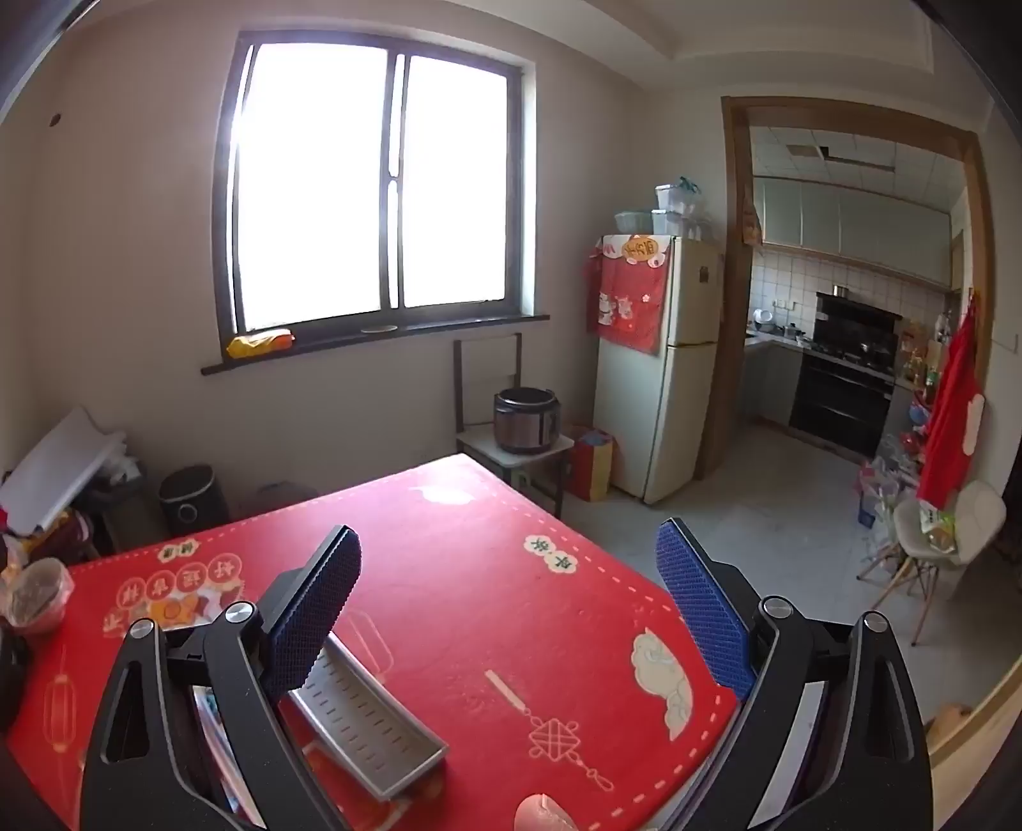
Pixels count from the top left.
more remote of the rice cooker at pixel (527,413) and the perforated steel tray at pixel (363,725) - the rice cooker
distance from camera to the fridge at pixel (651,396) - 1.815 m
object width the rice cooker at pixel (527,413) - 0.266 m
